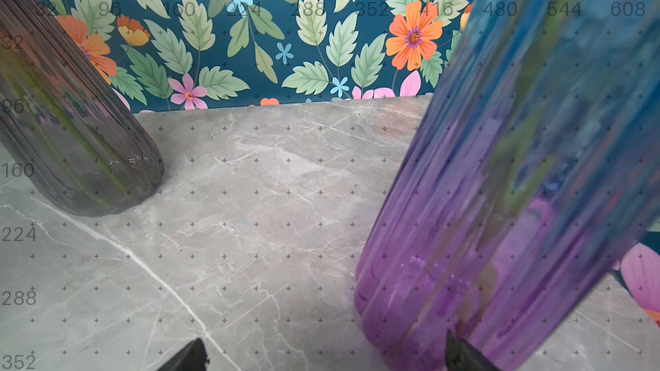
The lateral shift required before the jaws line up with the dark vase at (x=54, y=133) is twenty-one centimetres left.
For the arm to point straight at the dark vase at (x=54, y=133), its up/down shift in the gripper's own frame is five centimetres up.
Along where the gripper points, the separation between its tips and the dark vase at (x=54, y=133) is fourteen centimetres.
